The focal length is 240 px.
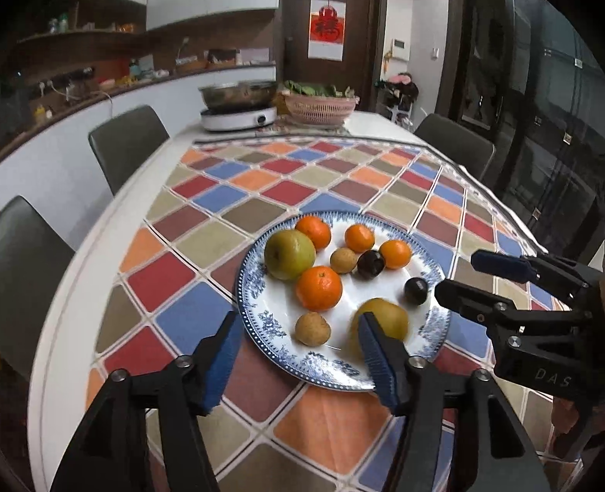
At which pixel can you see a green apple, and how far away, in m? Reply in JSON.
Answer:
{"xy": [289, 255], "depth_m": 0.207}

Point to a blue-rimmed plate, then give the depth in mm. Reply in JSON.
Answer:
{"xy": [264, 341], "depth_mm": 172}

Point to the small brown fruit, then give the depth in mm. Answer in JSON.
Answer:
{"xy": [312, 328], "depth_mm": 172}

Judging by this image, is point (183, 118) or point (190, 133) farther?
point (183, 118)

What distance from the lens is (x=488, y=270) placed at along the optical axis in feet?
0.473

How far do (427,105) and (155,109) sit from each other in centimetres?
209.5

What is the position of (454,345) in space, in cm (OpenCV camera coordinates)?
(14.8, 9.5, 18.0)

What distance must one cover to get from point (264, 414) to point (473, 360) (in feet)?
0.645

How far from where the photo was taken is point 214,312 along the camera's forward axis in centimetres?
20.2

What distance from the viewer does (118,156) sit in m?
0.519

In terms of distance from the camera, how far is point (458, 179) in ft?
1.590

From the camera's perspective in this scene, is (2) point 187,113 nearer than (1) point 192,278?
No

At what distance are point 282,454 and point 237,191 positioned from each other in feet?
1.133

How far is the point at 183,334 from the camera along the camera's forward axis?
18.1 cm

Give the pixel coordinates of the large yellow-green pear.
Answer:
(383, 320)

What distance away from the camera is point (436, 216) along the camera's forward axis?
1.118 ft

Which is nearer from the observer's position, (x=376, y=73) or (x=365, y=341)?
(x=365, y=341)

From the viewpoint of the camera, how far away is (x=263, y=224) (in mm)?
299

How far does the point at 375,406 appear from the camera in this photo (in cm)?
14.5

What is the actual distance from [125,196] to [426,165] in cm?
68.6

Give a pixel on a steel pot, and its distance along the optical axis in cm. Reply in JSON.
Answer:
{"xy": [237, 106], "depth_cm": 58.2}

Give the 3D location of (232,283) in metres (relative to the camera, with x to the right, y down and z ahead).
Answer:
(-0.070, 0.038, 0.228)
